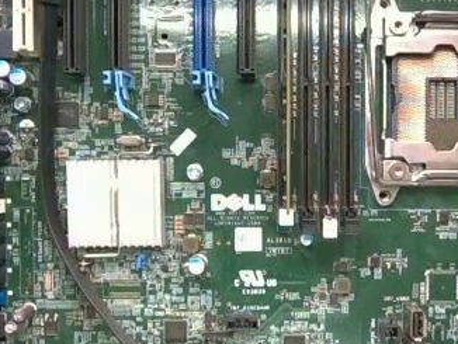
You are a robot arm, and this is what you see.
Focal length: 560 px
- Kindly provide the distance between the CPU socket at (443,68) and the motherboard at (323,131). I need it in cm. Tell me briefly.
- About 6.7cm apart.
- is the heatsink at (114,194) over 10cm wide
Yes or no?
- no
